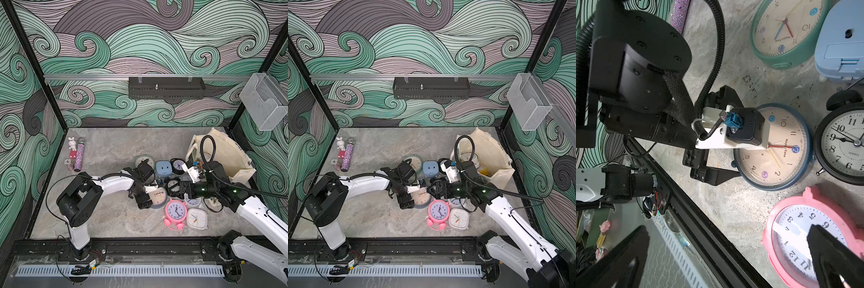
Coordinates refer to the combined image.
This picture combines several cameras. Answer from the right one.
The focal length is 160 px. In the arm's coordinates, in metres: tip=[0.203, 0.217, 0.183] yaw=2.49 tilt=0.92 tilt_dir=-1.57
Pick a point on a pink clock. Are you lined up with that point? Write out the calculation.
Pink clock: at (797, 225)
Where the gripper would land if lowered straight down: (797, 207)
Error right in the image ≈ -0.003 m
Error up in the image ≈ -0.021 m
Image right, in the arm's axes = (cos(yaw), sin(yaw)) = (cos(2.49), sin(2.49)) = (-0.795, 0.606)
Image up, in the arm's axes = (-sin(yaw), cos(yaw)) = (-0.606, -0.795)
Move = error right × image right + error up × image up = -0.003 × (-0.795, 0.606) + (-0.021) × (-0.606, -0.795) = (0.015, 0.015) m
Target = tip + move = (0.203, 0.217) + (0.015, 0.015) = (0.218, 0.232) m
Distance to move = √(0.015² + 0.015²) = 0.021 m
Lined up (within 0.02 m)? 0.021 ≥ 0.02, so no
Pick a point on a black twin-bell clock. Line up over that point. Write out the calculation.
Black twin-bell clock: at (862, 144)
Where the gripper would land if lowered straight down: (797, 207)
Error right in the image ≈ 0.072 m
Error up in the image ≈ 0.065 m
Image right, in the arm's axes = (cos(yaw), sin(yaw)) = (cos(2.49), sin(2.49)) = (-0.795, 0.606)
Image up, in the arm's axes = (-sin(yaw), cos(yaw)) = (-0.606, -0.795)
Move = error right × image right + error up × image up = 0.072 × (-0.795, 0.606) + 0.065 × (-0.606, -0.795) = (-0.097, -0.008) m
Target = tip + move = (0.203, 0.217) + (-0.097, -0.008) = (0.106, 0.209) m
Distance to move = √((-0.097)² + (-0.008)²) = 0.097 m
Already lined up (within 0.02 m)? 0.097 ≥ 0.02, so no
